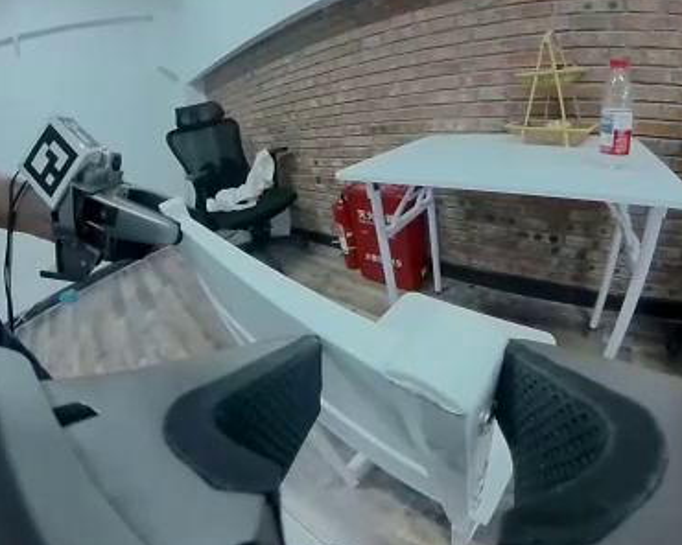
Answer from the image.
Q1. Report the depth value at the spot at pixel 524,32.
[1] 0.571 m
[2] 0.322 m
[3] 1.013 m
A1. [1] 0.571 m

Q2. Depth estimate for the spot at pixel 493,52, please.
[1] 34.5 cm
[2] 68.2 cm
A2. [2] 68.2 cm

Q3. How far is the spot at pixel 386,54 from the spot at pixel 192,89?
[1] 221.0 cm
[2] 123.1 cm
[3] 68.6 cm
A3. [1] 221.0 cm

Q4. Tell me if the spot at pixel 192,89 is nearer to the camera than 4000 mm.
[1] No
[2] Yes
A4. [2] Yes

